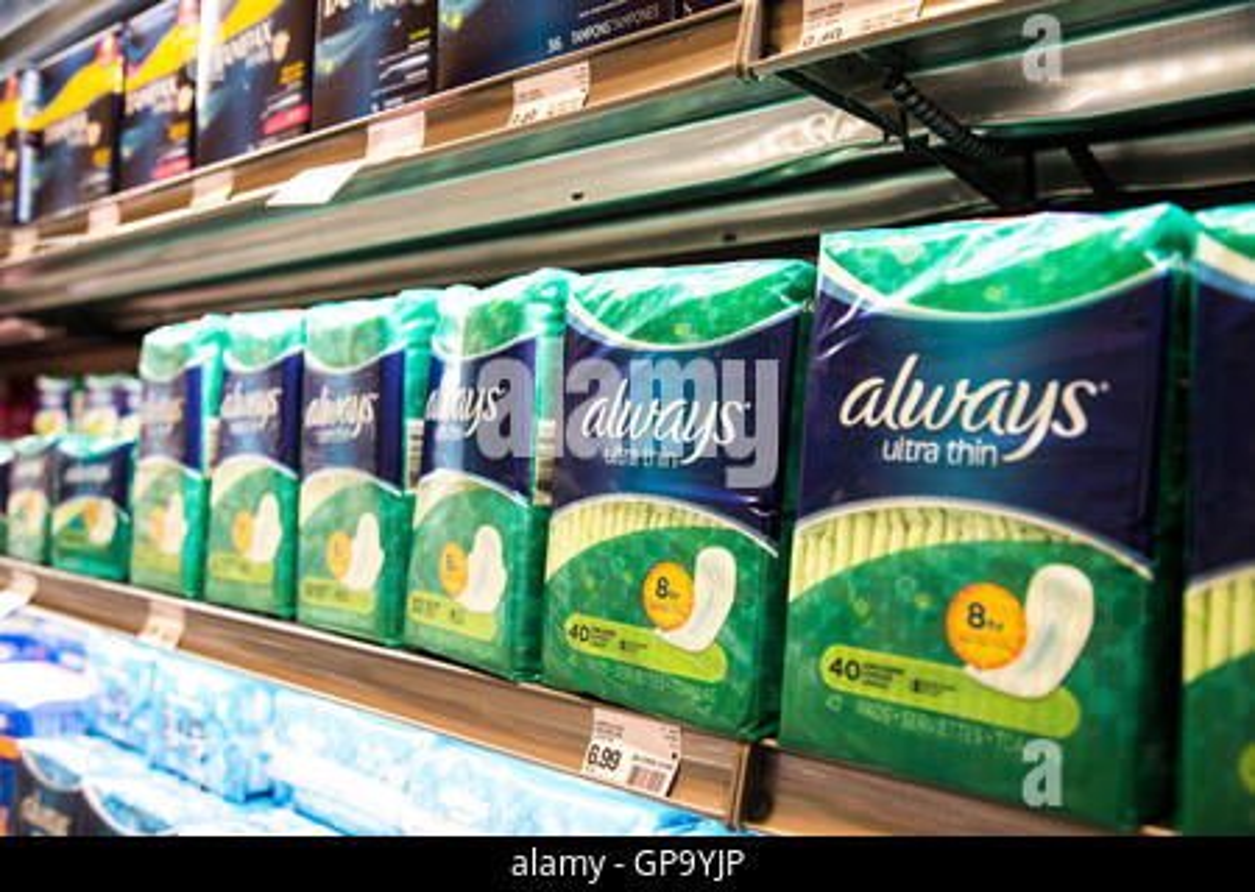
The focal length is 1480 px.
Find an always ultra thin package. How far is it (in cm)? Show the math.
Pixel: (994, 508)
Opposite edges: (983, 793), (1005, 224)
Size in the image = √((1005 − 983)² + (793 − 224)²) = 569 px
Actual size ≈ 21.2 cm
Distance from the camera = focal length × actual size / size in the image = 1480 × 21.2 / 569 = 55.1 cm
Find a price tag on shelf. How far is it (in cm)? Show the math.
Pixel: (634, 754)
Opposite edges: (589, 740), (679, 767)
Size in the image = √((679 − 589)² + (767 − 740)²) = 94 px
Actual size ≈ 4.1 cm
Distance from the camera = focal length × actual size / size in the image = 1480 × 4.1 / 94 = 64.6 cm
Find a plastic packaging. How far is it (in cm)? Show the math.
Pixel: (679, 489)
Opposite edges: (662, 712), (695, 271)
Size in the image = √((695 − 662)² + (712 − 271)²) = 442 px
Actual size ≈ 19.3 cm
Distance from the camera = focal length × actual size / size in the image = 1480 × 19.3 / 442 = 64.6 cm
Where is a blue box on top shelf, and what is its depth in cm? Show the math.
Pixel: (79, 124)
Opposite edges: (59, 213), (96, 34)
Size in the image = √((96 − 59)² + (213 − 34)²) = 183 px
Actual size ≈ 15.4 cm
Distance from the camera = focal length × actual size / size in the image = 1480 × 15.4 / 183 = 124.5 cm
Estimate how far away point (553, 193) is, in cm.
95.0
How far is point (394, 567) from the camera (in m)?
0.790
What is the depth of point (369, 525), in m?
0.802
